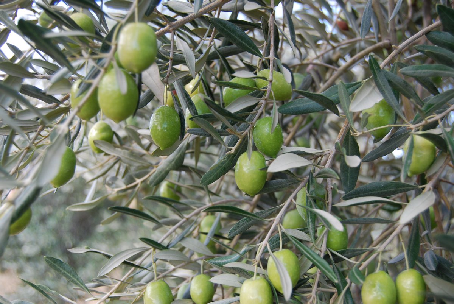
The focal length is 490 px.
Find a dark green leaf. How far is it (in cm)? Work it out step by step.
Location: (313, 105)
Endpoints: (279, 112), (361, 83)
Size in pixels = sqrt((361 - 279)^2 + (112 - 83)^2) = 87 px
Physical size: about 5.4 cm
Depth = focal length * physical size / size in pixels = 490 * 5.4 / 87 = 30.4 cm
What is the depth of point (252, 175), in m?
0.28
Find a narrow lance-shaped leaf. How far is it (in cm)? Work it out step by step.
Location: (379, 189)
Endpoints: (342, 197), (417, 186)
Size in pixels = sqrt((417 - 342)^2 + (197 - 186)^2) = 76 px
Physical size: about 4.5 cm
Depth = focal length * physical size / size in pixels = 490 * 4.5 / 76 = 29.0 cm
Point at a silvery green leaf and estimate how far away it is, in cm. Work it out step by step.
Location: (363, 201)
Endpoints: (333, 205), (397, 201)
Size in pixels = sqrt((397 - 333)^2 + (205 - 201)^2) = 64 px
Physical size: about 3.5 cm
Depth = focal length * physical size / size in pixels = 490 * 3.5 / 64 = 26.8 cm
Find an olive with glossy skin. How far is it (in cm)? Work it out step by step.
Location: (116, 97)
Endpoints: (111, 68), (122, 120)
Size in pixels = sqrt((122 - 111)^2 + (120 - 68)^2) = 53 px
Physical size: about 2.4 cm
Depth = focal length * physical size / size in pixels = 490 * 2.4 / 53 = 22.2 cm
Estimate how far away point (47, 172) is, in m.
0.21
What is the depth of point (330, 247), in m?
0.29
